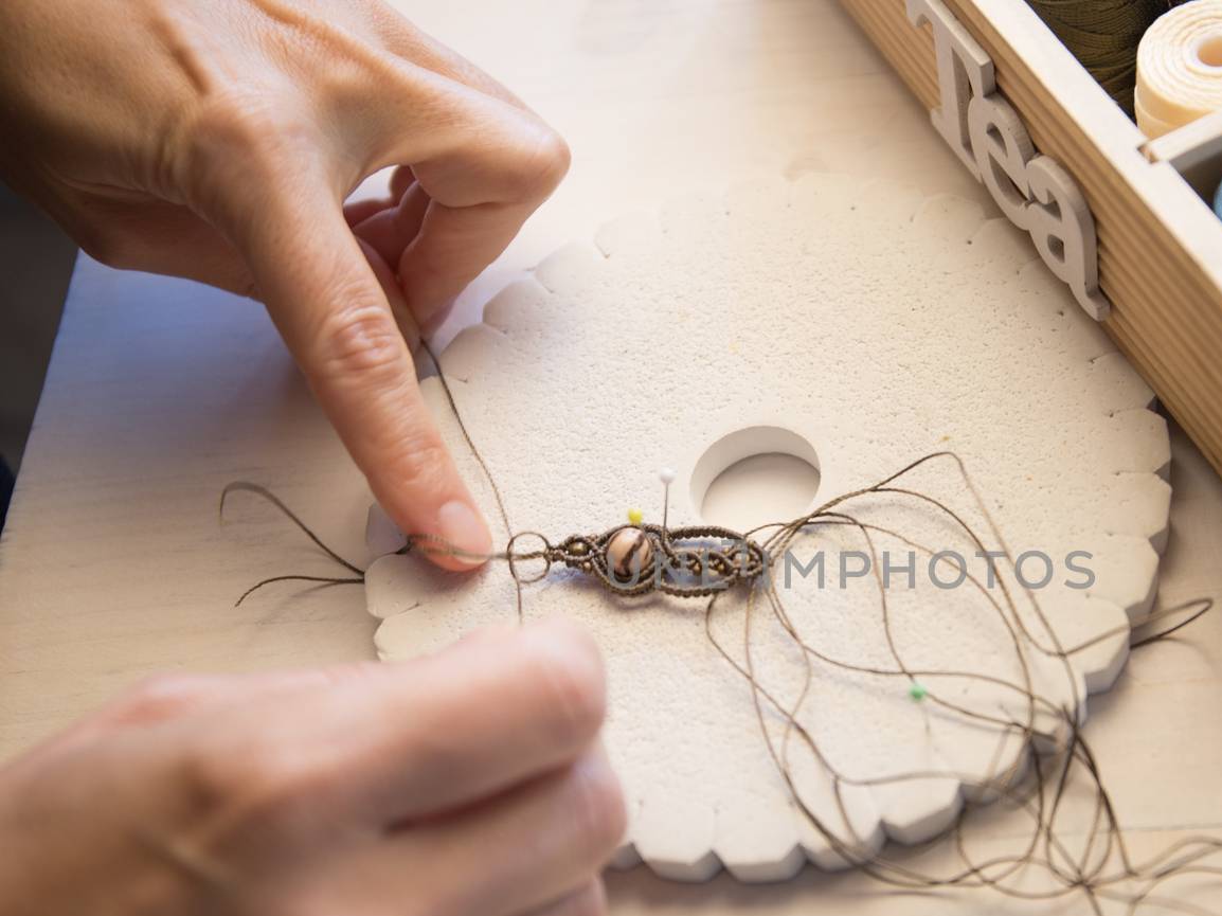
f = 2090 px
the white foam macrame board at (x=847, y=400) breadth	147 mm
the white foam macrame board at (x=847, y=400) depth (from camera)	435 mm
